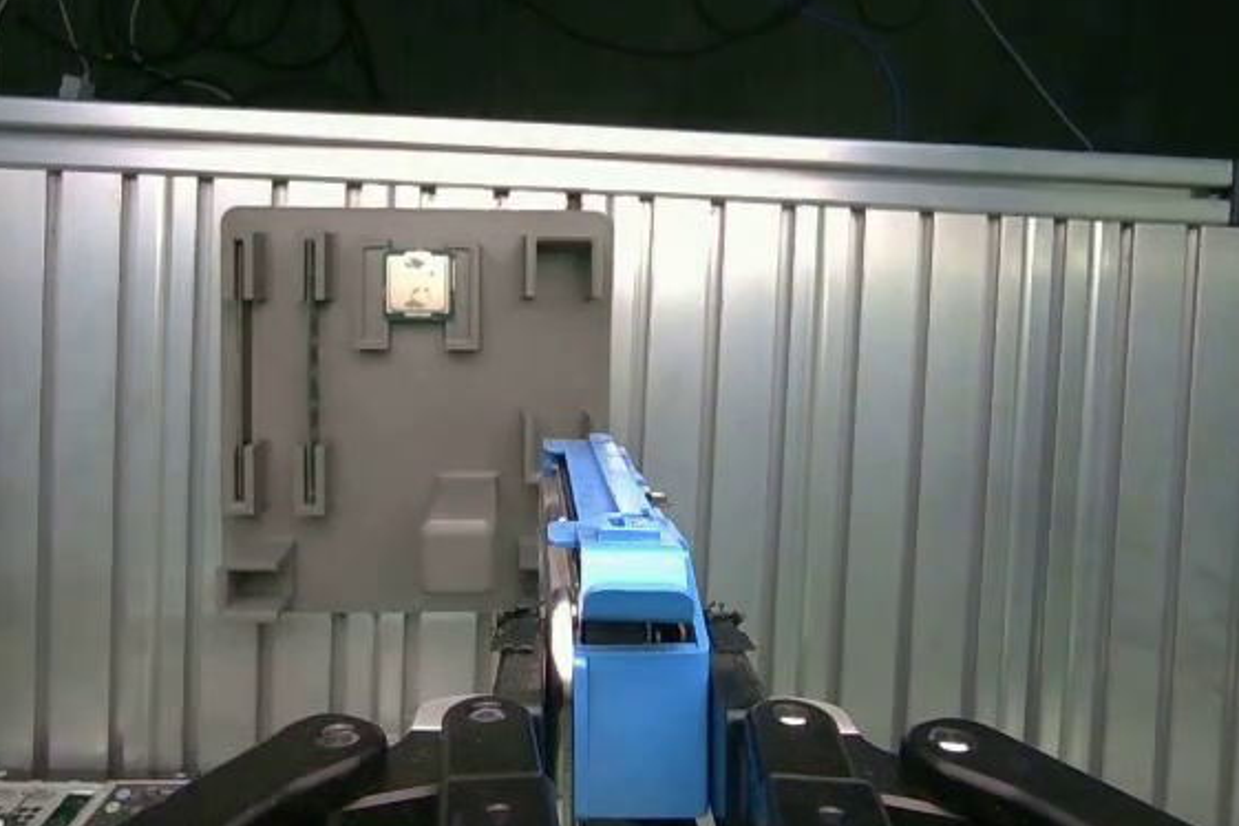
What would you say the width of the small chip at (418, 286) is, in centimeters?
About 3.4 centimeters across.

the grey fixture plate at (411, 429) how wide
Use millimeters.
I'd estimate 205 millimeters.

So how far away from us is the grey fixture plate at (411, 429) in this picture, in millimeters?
471 millimeters from the camera.

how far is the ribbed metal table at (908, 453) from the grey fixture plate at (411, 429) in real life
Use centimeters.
I get 28.0 centimeters.

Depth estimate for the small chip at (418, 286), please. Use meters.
It's about 0.457 meters away.

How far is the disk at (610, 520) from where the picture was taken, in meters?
It's about 0.165 meters away.

